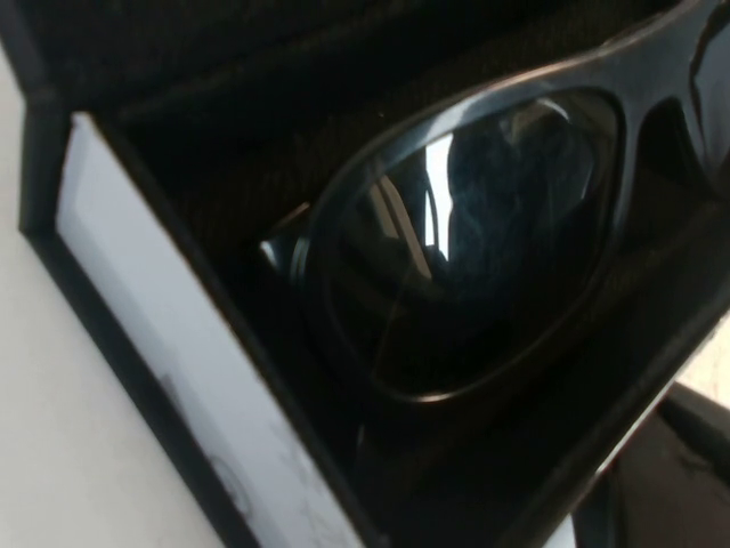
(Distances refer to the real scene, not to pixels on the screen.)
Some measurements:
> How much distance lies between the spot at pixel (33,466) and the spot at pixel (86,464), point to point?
My estimate is 0.3 inches.
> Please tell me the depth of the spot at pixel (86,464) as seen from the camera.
Close to 4.7 inches.
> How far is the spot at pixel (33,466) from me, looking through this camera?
4.6 inches or so.
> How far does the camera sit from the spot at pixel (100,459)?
4.8 inches.
